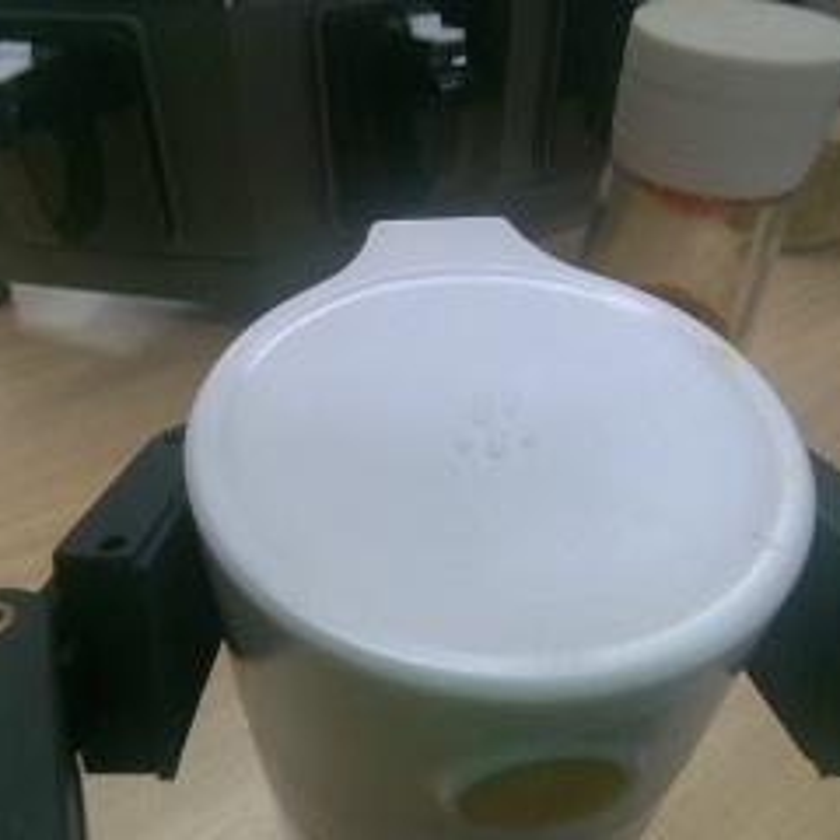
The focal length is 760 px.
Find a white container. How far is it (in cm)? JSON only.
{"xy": [502, 491], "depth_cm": 6.4}
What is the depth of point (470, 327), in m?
0.08
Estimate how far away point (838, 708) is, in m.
0.07
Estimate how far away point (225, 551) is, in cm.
6.1
